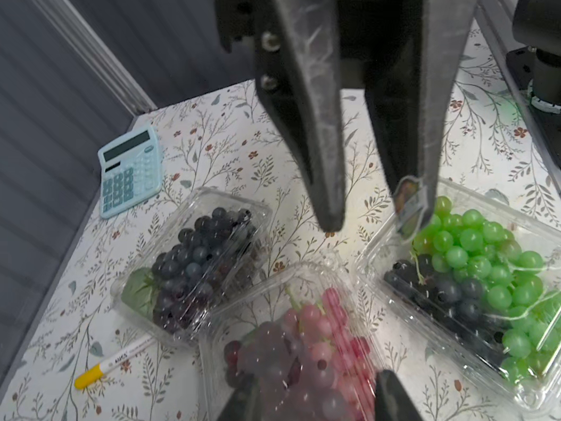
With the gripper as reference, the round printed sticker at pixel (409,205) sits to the right.
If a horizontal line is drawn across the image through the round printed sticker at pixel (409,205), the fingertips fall below it.
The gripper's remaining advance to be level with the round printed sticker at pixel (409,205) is 3.5 centimetres.
